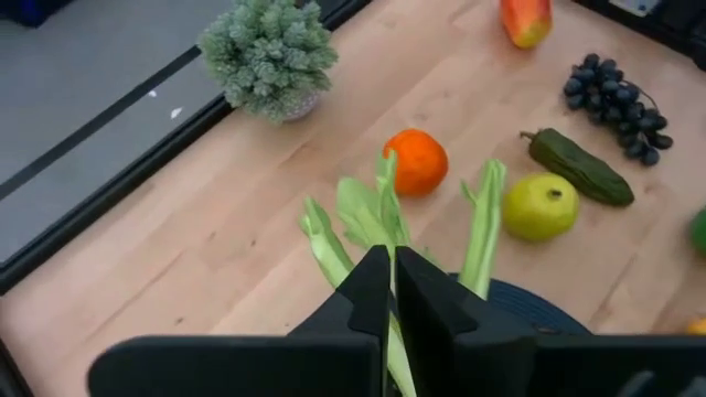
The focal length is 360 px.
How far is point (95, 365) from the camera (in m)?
0.037
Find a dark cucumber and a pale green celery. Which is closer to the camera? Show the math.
Dark cucumber: pixel (557, 153), depth ≈ 40.9 cm
Pale green celery: pixel (487, 202), depth ≈ 24.8 cm
Depths: 24.8 < 40.9
Closer to the camera: pale green celery
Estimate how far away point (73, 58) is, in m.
1.731
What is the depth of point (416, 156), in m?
0.374
